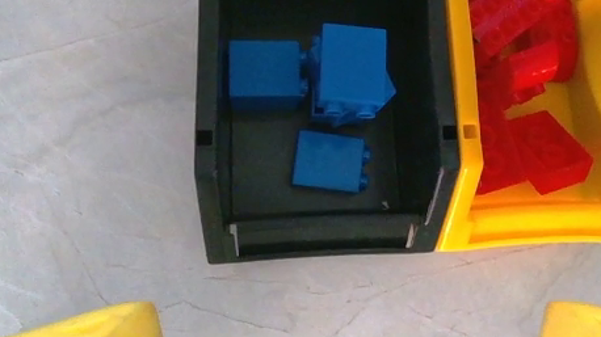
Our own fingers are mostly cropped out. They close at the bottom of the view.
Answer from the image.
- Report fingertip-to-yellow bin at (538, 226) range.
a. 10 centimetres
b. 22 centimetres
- b
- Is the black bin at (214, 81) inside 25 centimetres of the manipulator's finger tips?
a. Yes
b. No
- a
